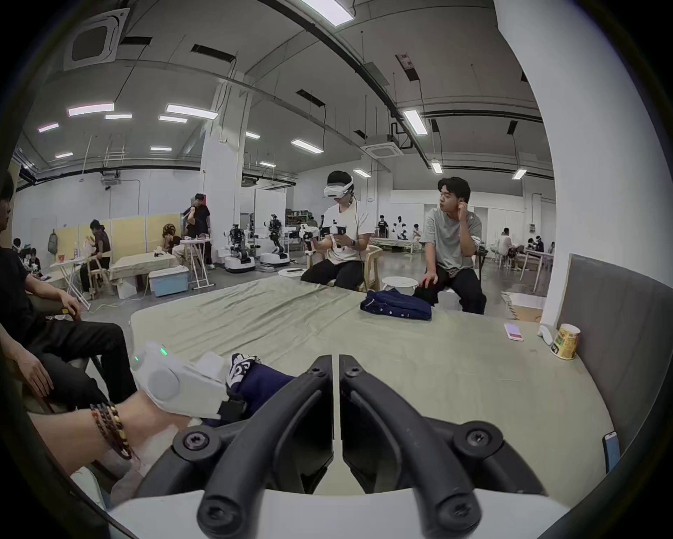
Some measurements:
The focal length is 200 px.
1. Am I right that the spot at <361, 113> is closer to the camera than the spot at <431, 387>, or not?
no
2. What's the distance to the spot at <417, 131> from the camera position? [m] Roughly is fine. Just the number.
3.8
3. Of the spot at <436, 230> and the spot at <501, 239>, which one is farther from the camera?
spot at <501, 239>
